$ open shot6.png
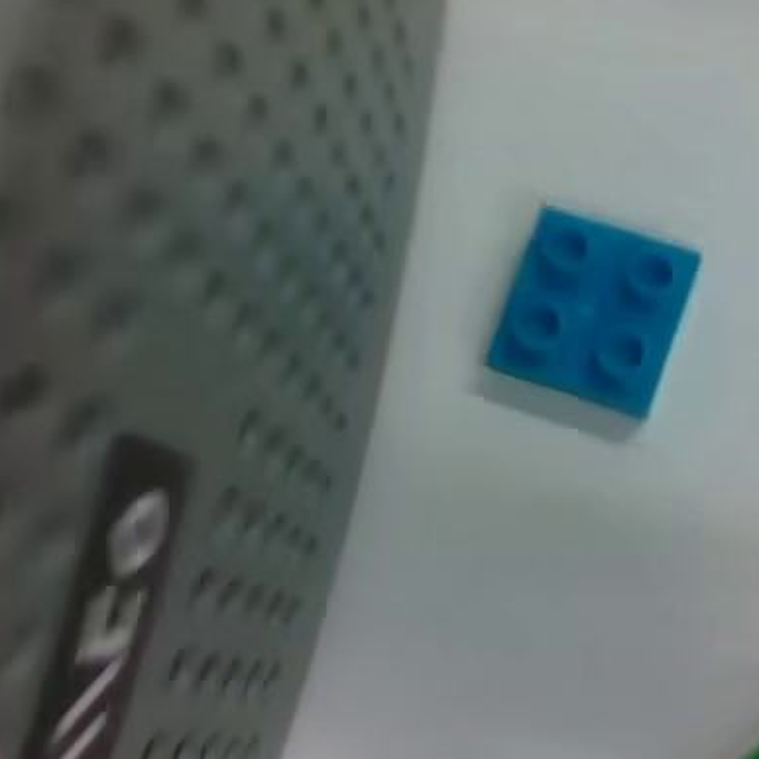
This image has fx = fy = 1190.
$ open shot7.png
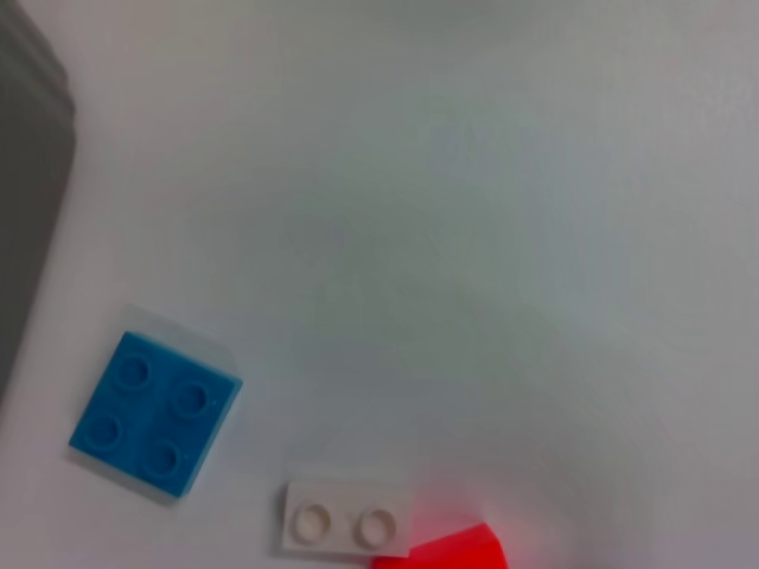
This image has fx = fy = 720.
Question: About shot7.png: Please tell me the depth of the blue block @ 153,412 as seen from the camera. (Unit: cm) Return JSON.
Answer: {"value_cm": 17.9}

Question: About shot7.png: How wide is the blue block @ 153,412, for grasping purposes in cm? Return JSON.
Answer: {"value_cm": 3.2}

